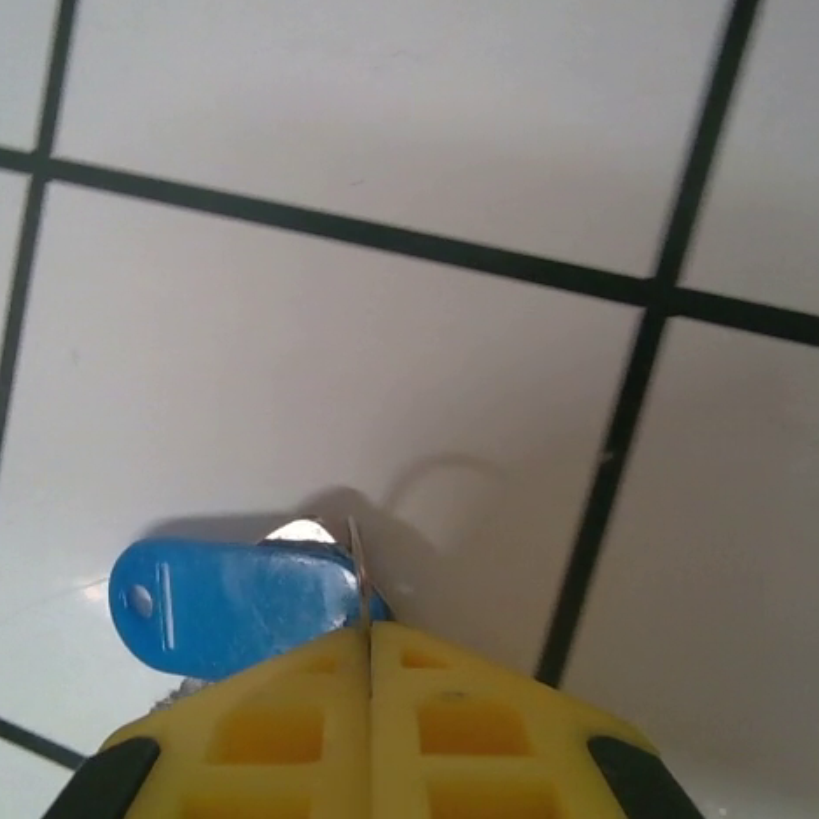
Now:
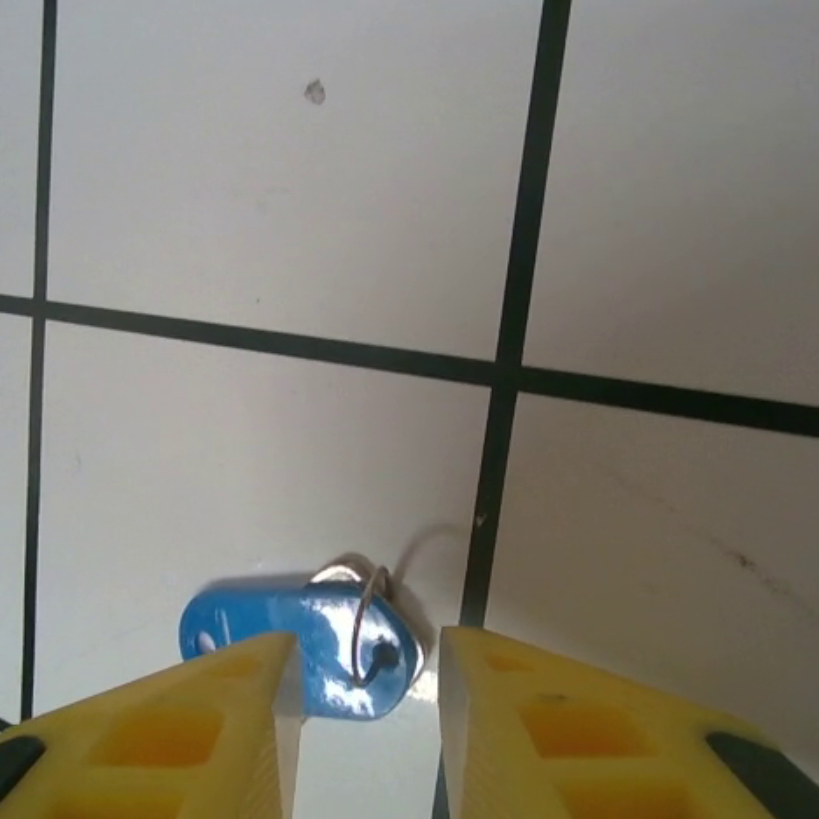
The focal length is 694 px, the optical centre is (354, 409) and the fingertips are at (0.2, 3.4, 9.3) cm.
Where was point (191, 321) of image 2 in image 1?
[252, 198]
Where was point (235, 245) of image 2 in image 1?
[328, 113]
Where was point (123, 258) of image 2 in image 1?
[170, 113]
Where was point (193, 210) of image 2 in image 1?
[277, 65]
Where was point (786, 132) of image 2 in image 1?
out of view
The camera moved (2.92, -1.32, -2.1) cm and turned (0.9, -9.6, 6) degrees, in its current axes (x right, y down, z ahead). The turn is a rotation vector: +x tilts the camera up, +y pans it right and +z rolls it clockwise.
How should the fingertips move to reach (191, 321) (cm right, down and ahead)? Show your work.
Same point in image 1: (252, 198)
Lens distortion: small
Without the rotation = (252, 198) rotated by (-0.9, 9.6, -6) degrees = (348, 218)
Shift in x = 348 - 191 = 157 px
Pixels from centre = 348 - 354 = -6 px
Depth = (focal length * move right - pixels from centre * move ahead) / shift = (694 * 2.92 - (-6) * (-2.1)) / 157 = (2026.48 - 12.6) / 157 = 2013.88 / 157 = 12.8 cm
Right of the camera = (x - centre x) * depth / focal length = (191 - 354) * 12.8 / 694 = -3.0 cm
Down from the camera = (y - centre y) * depth / focal length = (321 - 409) * 12.8 / 694 = -1.6 cm
From the fingertips = (right, down, depth) - fingertips = (-3.0, -1.6, 12.8) - (0.2, 3.4, 9.3) = (-3.2, -5.0, 3.5) cm
If I closed now, would that point be between the fingertips? no
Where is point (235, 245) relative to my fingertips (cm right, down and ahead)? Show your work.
Same point in image 1: (328, 113)
Lens distortion: small
Without the rotation = (328, 113) rotated by (-0.9, 9.6, -6) degrees = (414, 123)
Shift in x = 414 - 235 = 179 px
Pixels from centre = 414 - 354 = 60 px
Depth = (focal length * move right - pixels from centre * move ahead) / shift = (694 * 2.92 - 60 * (-2.1)) / 179 = (2026.48 - (-126)) / 179 = 2152.48 / 179 = 12.0 cm
Right of the camera = (x - centre x) * depth / focal length = (235 - 354) * 12.0 / 694 = -2.1 cm
Down from the camera = (y - centre y) * depth / focal length = (245 - 409) * 12.0 / 694 = -2.8 cm
From the fingertips = (right, down, depth) - fingertips = (-2.1, -2.8, 12.0) - (0.2, 3.4, 9.3) = (-2.3, -6.2, 2.7) cm
If I closed now, would that point be between the fingertips? no
